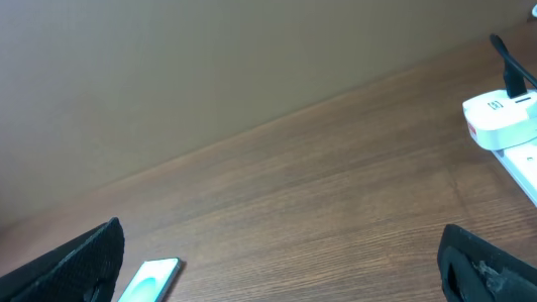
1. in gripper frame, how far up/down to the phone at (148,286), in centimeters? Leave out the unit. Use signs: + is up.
-26.7
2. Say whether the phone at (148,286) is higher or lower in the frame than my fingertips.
lower
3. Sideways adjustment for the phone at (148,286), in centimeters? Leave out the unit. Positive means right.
-15.8
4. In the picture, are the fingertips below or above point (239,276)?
above
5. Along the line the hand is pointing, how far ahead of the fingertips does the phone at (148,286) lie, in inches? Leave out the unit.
7.7
